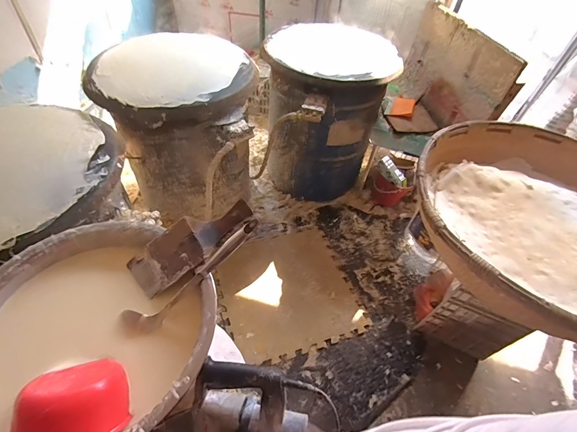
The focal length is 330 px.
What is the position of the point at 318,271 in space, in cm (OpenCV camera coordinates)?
(14.8, 27.8, 162.0)

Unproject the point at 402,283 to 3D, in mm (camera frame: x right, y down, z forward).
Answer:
(568, 337, 1616)

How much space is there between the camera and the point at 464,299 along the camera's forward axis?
1.15 meters

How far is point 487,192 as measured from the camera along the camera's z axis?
3.640ft

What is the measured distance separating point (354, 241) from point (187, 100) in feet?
3.62

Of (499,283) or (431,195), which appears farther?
(431,195)

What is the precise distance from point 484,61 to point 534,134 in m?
0.34

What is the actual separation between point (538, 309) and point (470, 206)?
1.397 ft

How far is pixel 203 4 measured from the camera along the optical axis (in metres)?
2.30

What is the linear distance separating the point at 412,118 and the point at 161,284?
1432 millimetres

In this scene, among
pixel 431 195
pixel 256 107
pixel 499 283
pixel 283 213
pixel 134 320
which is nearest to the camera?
pixel 134 320

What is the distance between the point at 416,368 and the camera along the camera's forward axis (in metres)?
1.32

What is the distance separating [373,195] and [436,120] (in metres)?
0.53

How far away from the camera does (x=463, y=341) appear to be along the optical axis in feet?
4.44

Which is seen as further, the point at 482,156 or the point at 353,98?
the point at 353,98

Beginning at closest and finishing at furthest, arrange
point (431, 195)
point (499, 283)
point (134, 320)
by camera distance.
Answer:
1. point (134, 320)
2. point (499, 283)
3. point (431, 195)

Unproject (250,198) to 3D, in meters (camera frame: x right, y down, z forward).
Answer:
(-0.212, -0.096, 1.813)

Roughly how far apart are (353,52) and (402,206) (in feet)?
2.93

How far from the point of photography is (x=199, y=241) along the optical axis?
70.2 centimetres

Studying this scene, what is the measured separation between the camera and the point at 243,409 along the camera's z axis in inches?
26.29

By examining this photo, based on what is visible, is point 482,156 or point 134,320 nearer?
point 134,320

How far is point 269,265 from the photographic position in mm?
1619

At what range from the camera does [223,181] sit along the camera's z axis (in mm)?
1553
